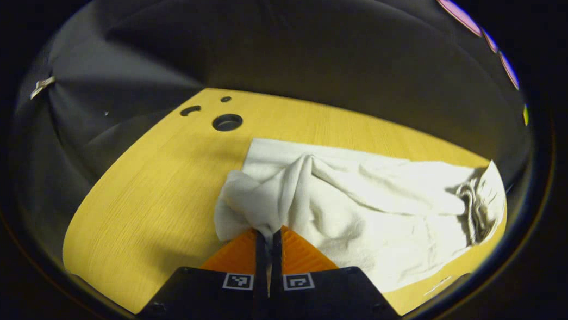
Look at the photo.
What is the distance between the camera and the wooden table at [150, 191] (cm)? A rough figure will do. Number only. 16
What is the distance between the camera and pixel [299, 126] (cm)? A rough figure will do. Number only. 28
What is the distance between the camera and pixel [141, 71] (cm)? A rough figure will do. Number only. 25
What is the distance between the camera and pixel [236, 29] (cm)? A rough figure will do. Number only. 20
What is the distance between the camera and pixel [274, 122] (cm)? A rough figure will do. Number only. 28
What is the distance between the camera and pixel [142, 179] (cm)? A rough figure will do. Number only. 17
